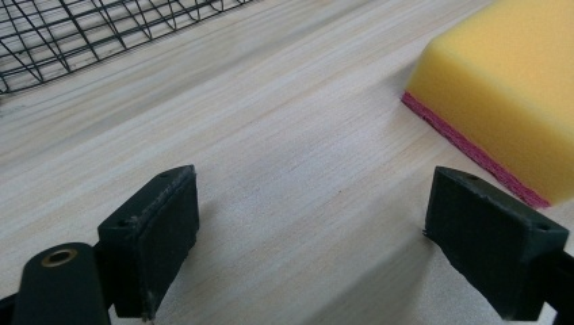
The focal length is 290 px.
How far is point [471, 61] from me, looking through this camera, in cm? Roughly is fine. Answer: About 10 centimetres.
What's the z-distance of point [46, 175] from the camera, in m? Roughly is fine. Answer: 0.11 metres or so.
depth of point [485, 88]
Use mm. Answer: The camera is 98 millimetres from point [485, 88].
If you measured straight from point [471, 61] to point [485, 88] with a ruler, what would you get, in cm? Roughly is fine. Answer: Close to 1 centimetre.
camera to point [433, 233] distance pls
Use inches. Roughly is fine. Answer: Depth: 4 inches.
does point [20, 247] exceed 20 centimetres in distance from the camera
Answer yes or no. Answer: No.
